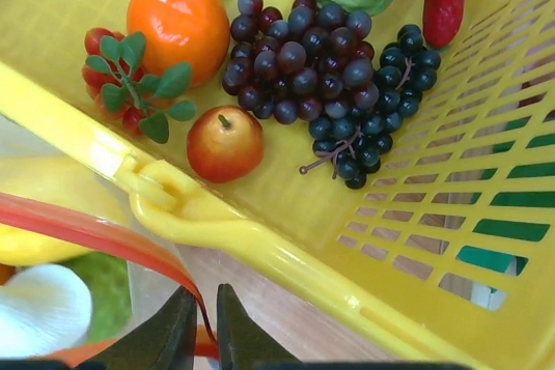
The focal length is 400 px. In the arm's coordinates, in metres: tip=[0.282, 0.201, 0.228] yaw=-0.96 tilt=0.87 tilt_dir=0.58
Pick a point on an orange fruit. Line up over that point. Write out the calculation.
Orange fruit: pixel (184, 26)
Spot straight below the gripper: (206, 263)
Error right in the image ≈ -0.017 m
Error up in the image ≈ 0.178 m
Image right, in the arm's axes = (cos(yaw), sin(yaw)) = (cos(-0.96), sin(-0.96)) = (0.574, -0.819)
Image up, in the arm's axes = (-sin(yaw), cos(yaw)) = (0.819, 0.574)
Move = error right × image right + error up × image up = -0.017 × (0.574, -0.819) + 0.178 × (0.819, 0.574) = (0.136, 0.116) m
Target = tip + move = (0.282, 0.201) + (0.136, 0.116) = (0.418, 0.317) m
Length of the move = √(0.136² + 0.116²) = 0.179 m
Lined up before moving (within 0.02 m)? 0.179 ≥ 0.02, so no
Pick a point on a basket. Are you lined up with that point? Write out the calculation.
Basket: pixel (391, 256)
Spot straight below the gripper: (206, 263)
Error right in the image ≈ 0.114 m
Error up in the image ≈ 0.011 m
Image right, in the arm's axes = (cos(yaw), sin(yaw)) = (cos(-0.96), sin(-0.96)) = (0.574, -0.819)
Image up, in the arm's axes = (-sin(yaw), cos(yaw)) = (0.819, 0.574)
Move = error right × image right + error up × image up = 0.114 × (0.574, -0.819) + 0.011 × (0.819, 0.574) = (0.074, -0.087) m
Target = tip + move = (0.282, 0.201) + (0.074, -0.087) = (0.356, 0.114) m
Length of the move = √(0.074² + (-0.087)²) = 0.114 m
Lined up (within 0.02 m)? 0.114 ≥ 0.02, so no
